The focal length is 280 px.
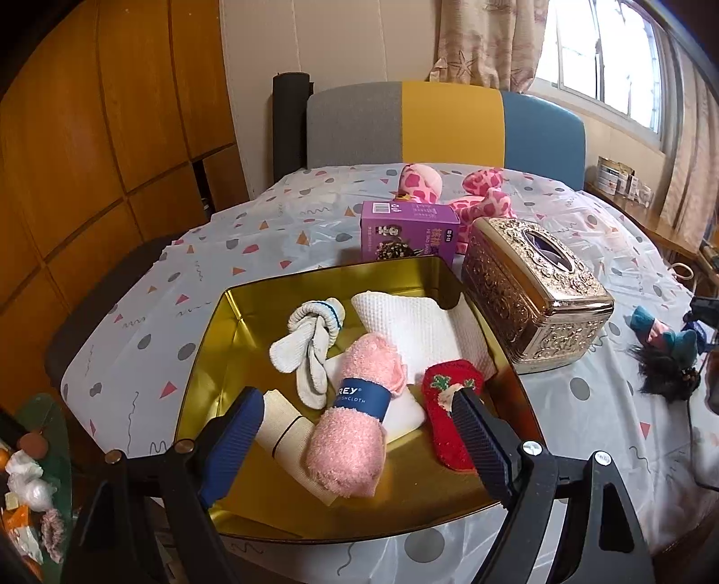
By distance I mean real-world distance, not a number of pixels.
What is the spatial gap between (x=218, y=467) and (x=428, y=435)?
189 millimetres

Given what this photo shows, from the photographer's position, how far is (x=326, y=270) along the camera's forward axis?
12.74 inches

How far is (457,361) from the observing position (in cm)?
21.4

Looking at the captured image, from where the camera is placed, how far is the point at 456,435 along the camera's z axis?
0.189 m

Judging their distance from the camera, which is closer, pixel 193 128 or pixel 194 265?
pixel 194 265

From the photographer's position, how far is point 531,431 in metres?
0.158

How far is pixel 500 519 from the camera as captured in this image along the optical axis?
15.1cm

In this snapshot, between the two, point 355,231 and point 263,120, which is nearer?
point 355,231

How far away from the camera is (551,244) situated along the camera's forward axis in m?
0.252

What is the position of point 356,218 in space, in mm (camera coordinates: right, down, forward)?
(-1, -191, 529)

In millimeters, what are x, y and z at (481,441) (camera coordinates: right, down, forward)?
(42, 44, 80)

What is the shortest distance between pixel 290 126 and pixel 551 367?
3.964 feet

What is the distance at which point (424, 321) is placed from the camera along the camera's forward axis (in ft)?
0.878

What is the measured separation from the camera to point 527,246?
0.238m

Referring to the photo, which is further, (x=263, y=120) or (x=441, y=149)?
(x=263, y=120)

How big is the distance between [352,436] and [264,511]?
0.359ft

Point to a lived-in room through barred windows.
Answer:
[602,49]

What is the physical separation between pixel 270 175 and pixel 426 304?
137.2 cm
